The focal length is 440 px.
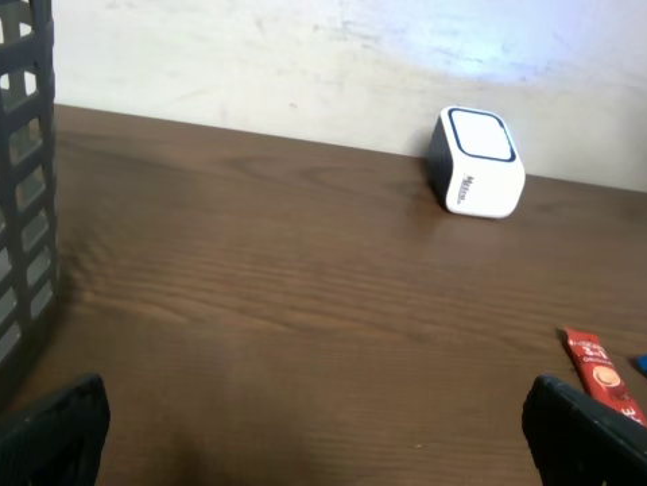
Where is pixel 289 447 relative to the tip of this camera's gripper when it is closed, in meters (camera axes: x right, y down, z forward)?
(-0.016, 0.081, 0.150)

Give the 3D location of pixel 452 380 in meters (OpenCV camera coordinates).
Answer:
(0.090, 0.096, 0.308)

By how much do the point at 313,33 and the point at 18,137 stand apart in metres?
0.416

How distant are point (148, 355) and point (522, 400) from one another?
254mm

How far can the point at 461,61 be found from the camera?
21.96 inches

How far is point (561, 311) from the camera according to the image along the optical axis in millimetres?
396

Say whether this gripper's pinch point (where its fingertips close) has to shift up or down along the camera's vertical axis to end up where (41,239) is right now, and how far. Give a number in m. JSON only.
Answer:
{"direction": "up", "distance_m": 0.036}

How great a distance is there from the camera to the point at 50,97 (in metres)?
0.194

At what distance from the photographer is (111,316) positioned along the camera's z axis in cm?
29.5

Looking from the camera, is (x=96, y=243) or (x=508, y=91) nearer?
(x=96, y=243)

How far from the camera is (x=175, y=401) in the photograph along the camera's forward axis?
254 millimetres

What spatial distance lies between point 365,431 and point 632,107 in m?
0.605

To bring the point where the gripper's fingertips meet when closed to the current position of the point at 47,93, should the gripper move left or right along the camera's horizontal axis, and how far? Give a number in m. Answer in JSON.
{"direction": "left", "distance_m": 0.120}

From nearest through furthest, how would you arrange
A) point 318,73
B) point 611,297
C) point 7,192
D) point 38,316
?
point 7,192
point 38,316
point 611,297
point 318,73

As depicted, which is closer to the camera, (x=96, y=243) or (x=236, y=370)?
(x=236, y=370)

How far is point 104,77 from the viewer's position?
0.541 m

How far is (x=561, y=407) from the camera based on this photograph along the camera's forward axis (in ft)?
0.270

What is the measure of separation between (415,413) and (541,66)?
1.622ft

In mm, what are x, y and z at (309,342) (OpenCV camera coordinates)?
(-10, 71, 312)

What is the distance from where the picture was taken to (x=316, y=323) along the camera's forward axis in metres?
0.328

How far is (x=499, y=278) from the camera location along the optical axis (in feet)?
1.376

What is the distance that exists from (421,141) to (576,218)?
223mm

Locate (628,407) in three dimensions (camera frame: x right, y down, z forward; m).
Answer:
(0.209, 0.113, 0.302)

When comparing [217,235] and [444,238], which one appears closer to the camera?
[217,235]

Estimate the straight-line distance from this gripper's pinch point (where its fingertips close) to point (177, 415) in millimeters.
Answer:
184

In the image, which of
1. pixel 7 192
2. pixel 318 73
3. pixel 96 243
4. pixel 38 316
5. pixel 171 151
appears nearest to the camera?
pixel 7 192

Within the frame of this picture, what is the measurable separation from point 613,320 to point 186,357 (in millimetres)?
372
